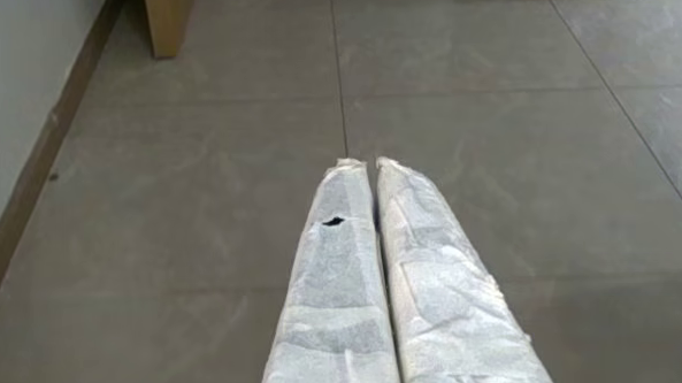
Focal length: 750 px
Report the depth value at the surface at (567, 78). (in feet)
5.8 feet

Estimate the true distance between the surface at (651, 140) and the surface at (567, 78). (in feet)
0.9 feet

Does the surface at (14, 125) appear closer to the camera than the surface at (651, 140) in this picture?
yes

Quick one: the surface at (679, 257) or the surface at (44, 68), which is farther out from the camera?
the surface at (44, 68)

